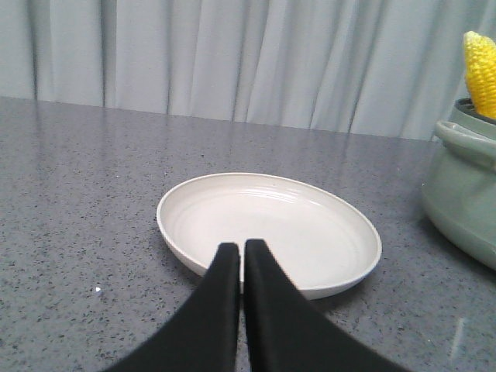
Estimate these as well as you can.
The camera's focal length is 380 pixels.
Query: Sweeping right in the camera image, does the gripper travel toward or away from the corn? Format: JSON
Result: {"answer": "toward"}
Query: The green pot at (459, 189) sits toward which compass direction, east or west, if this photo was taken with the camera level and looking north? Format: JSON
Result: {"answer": "east"}
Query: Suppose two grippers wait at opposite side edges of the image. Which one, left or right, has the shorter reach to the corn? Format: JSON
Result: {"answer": "right"}
